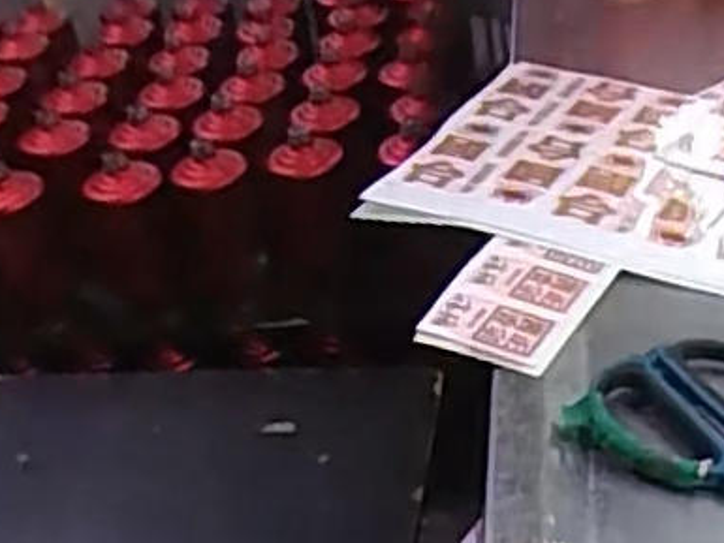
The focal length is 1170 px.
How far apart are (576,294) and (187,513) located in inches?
24.05

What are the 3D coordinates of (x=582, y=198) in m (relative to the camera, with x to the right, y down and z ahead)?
(0.128, -0.043, 0.673)

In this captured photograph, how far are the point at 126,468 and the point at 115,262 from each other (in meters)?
0.266

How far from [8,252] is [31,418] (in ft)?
0.697

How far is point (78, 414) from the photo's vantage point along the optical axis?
1247mm

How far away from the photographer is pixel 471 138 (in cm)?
73.0

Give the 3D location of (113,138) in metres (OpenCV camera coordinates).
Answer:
(-0.269, -0.145, 1.310)

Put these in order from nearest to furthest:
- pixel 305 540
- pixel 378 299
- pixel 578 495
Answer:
1. pixel 578 495
2. pixel 305 540
3. pixel 378 299

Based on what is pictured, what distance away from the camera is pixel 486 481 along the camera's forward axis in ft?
1.649

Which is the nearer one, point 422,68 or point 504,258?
point 504,258

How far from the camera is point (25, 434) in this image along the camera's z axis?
1.248m

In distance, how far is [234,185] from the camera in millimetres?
1243

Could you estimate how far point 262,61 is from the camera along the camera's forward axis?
4.758ft

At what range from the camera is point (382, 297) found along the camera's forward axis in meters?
1.226

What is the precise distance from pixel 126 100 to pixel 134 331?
0.284 metres

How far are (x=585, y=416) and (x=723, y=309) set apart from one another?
123 mm

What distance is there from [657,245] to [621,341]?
6.1cm

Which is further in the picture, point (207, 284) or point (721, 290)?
point (207, 284)

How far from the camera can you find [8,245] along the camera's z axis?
4.492 feet

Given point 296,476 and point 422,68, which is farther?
point 422,68

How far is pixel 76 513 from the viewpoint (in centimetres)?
116.4

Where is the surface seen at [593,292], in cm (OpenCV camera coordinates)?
(12.0, 1.1, 60.1)

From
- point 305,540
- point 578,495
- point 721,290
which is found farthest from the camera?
point 305,540
